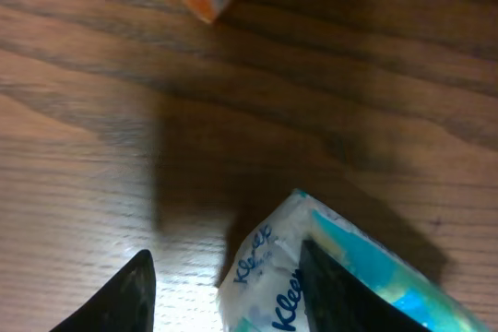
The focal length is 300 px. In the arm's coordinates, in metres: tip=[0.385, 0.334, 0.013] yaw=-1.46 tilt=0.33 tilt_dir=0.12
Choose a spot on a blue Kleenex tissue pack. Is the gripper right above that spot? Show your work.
Blue Kleenex tissue pack: at (316, 280)
Where the gripper would land: (220, 252)
Offset right in the picture ≈ 0.026 m
Offset up in the picture ≈ 0.006 m (measured in the arm's xy plane; from this camera angle, the point appears below the landing spot)
Picture right, in the arm's axes = (cos(yaw), sin(yaw)) = (cos(-1.46), sin(-1.46)) = (0.111, -0.994)
Picture up, in the arm's axes = (-sin(yaw), cos(yaw)) = (0.994, 0.111)
Move = offset right × picture right + offset up × picture up = 0.026 × (0.111, -0.994) + 0.006 × (0.994, 0.111) = (0.009, -0.025) m
Goal = tip + move = (0.385, 0.334) + (0.009, -0.025) = (0.394, 0.309) m
Length of the move = √(0.009² + (-0.025)²) = 0.027 m
Lined up (within 0.02 m)? 0.027 ≥ 0.02, so no
